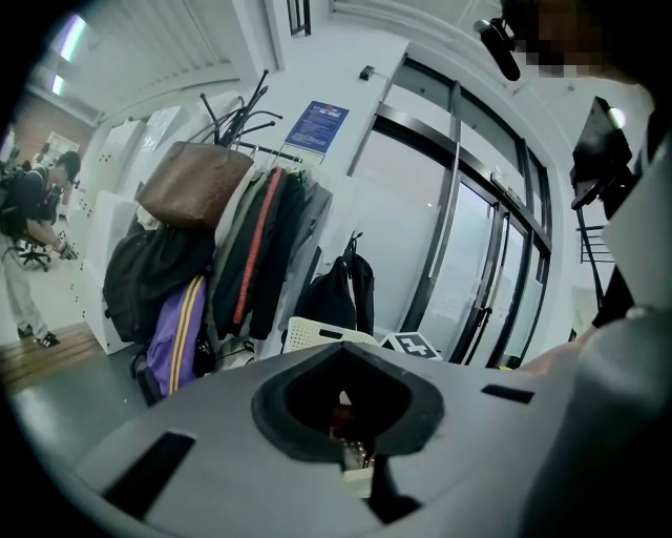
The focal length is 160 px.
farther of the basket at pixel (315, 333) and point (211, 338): point (211, 338)
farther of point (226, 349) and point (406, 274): point (406, 274)
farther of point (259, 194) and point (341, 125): point (341, 125)
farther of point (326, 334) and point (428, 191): point (428, 191)
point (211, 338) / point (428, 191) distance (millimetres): 1879
